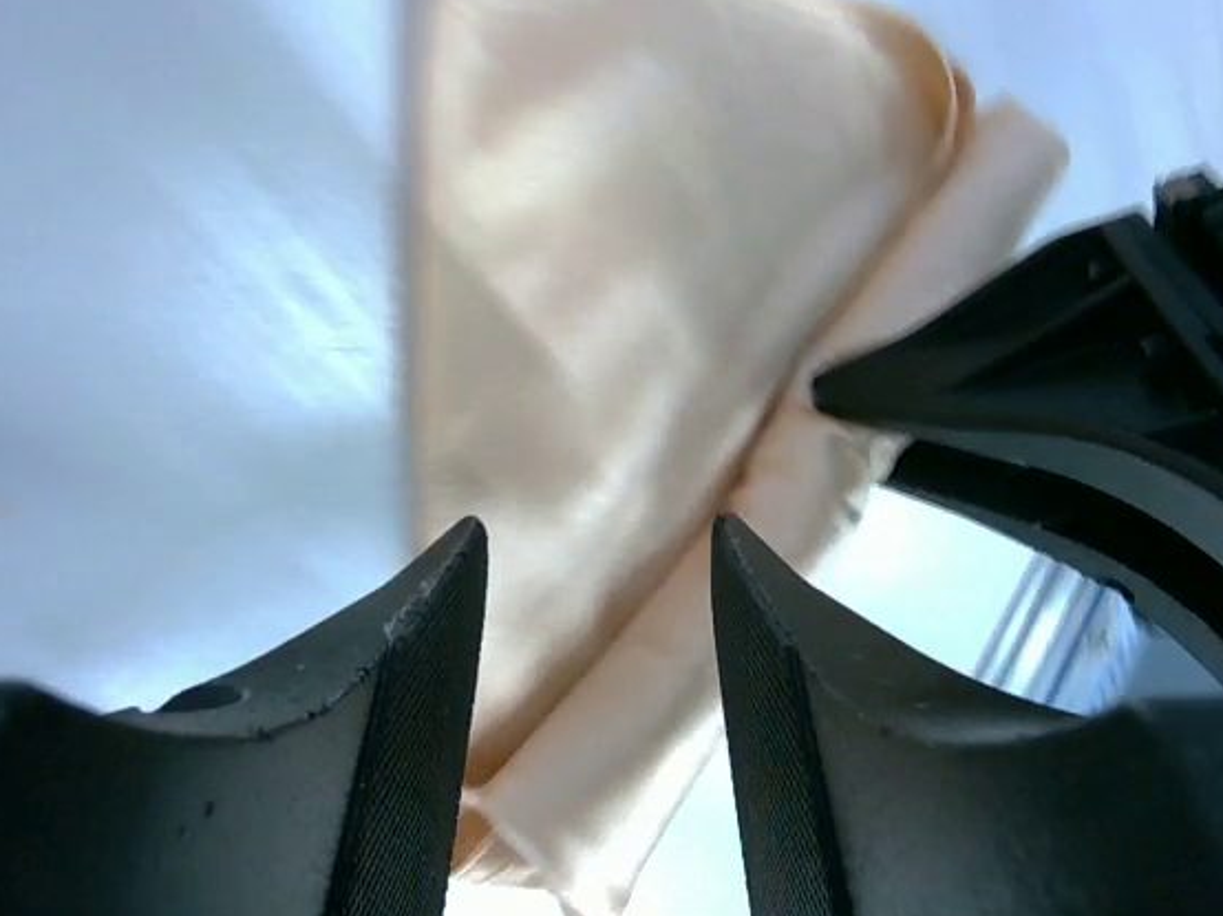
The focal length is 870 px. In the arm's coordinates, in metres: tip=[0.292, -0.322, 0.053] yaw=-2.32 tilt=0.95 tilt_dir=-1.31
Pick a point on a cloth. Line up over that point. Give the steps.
Cloth: at (703, 175)
Spot straight below the gripper: (463, 482)
Offset right in the image ≈ 0.068 m
Offset up in the image ≈ 0.070 m
Image right, in the arm's axes = (cos(yaw), sin(yaw)) = (cos(-2.32), sin(-2.32)) = (-0.681, -0.732)
Image up, in the arm's axes = (-sin(yaw), cos(yaw)) = (0.732, -0.681)
Move = offset right · image right + offset up · image up = 0.068 · (-0.681, -0.732) + 0.070 · (0.732, -0.681) = (0.005, -0.097) m
Goal = tip + move = (0.292, -0.322) + (0.005, -0.097) = (0.297, -0.419) m
Length of the move = √(0.005² + (-0.097)²) = 0.097 m
Lined up already (within 0.02 m)? 0.097 ≥ 0.02, so no
